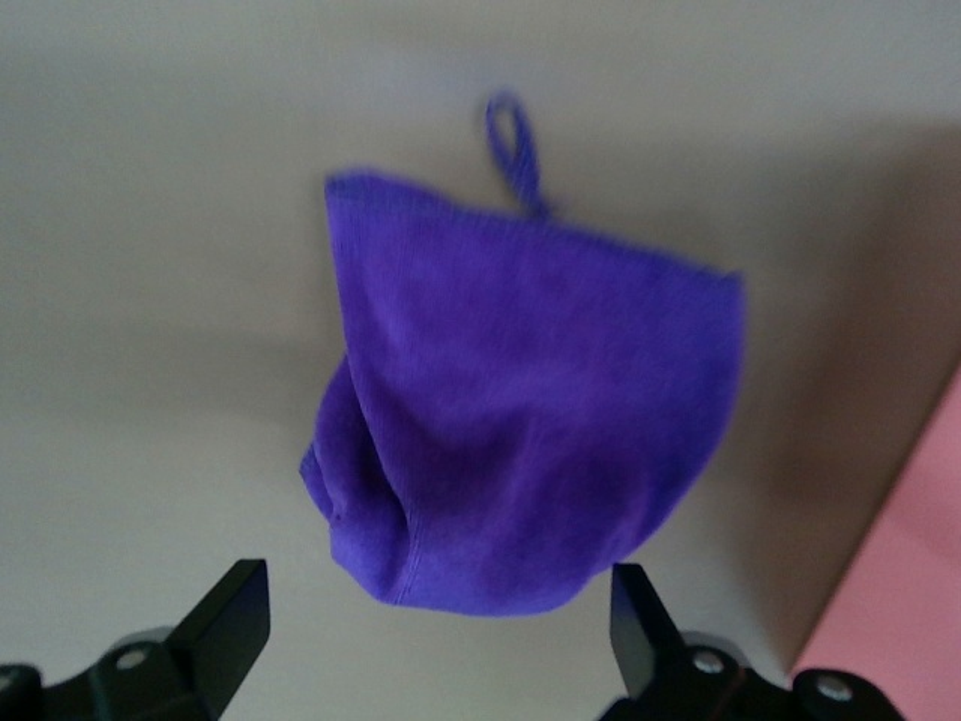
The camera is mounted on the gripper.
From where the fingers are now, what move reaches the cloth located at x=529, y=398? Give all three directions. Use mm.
28 to the right, 41 up and 52 forward
